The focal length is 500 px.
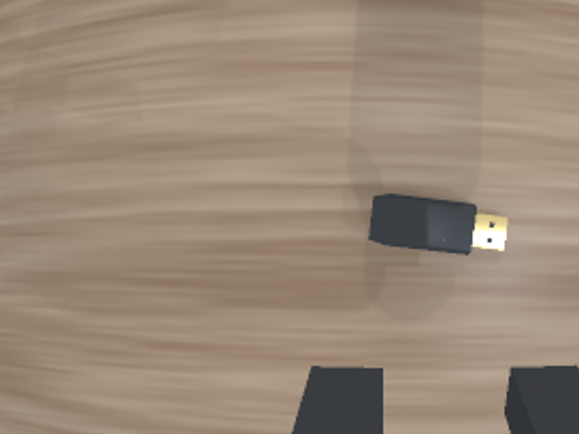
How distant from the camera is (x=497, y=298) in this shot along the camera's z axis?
16.7 cm

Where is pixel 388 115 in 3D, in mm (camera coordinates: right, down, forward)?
(33, -35, 168)

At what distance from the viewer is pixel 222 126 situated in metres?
0.178

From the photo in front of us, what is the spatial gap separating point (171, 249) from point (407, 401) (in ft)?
0.350

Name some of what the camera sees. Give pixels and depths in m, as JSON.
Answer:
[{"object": "plug", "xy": [435, 224], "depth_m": 0.160}]

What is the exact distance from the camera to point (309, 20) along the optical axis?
17.0 cm

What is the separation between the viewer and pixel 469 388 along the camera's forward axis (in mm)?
171

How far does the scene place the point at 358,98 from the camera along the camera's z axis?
6.66 inches

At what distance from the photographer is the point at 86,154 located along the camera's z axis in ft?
0.619

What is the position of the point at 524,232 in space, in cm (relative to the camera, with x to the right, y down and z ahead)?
(8.4, 0.5, 16.3)

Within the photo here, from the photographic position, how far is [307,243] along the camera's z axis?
0.579 ft

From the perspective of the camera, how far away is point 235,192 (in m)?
0.179
